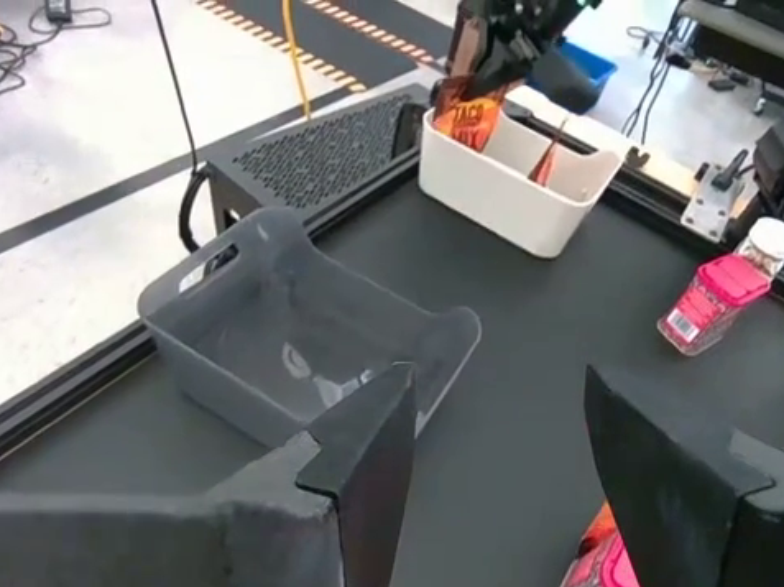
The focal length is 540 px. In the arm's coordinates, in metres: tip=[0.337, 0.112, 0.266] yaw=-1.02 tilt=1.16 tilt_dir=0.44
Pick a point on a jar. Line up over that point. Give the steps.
Jar: pixel (730, 281)
Going straight down, the gripper lands: below the image
Error right in the image ≈ 0.288 m
Error up in the image ≈ 0.285 m
Image right, in the arm's axes = (cos(yaw), sin(yaw)) = (cos(-1.02), sin(-1.02)) = (0.523, -0.852)
Image up, in the arm's axes = (-sin(yaw), cos(yaw)) = (0.852, 0.523)
Move = error right * image right + error up * image up = 0.288 * (0.523, -0.852) + 0.285 * (0.852, 0.523) = (0.393, -0.096) m
Target = tip + move = (0.337, 0.112) + (0.393, -0.096) = (0.730, 0.016) m
Distance to move = sqrt(0.393^2 + (-0.096)^2) = 0.405 m
Lined up already (within 0.02 m)? 0.405 >= 0.02, so no
